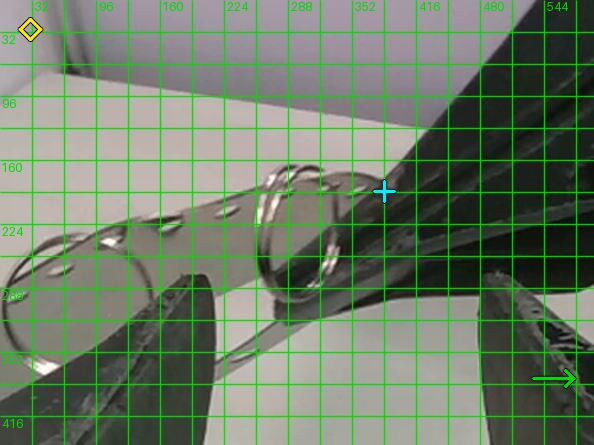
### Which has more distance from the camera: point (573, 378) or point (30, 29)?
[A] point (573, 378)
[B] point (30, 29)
[B] point (30, 29)

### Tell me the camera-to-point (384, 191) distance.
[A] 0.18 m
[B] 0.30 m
[A] 0.18 m

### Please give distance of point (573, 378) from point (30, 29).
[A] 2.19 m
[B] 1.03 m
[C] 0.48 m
[B] 1.03 m

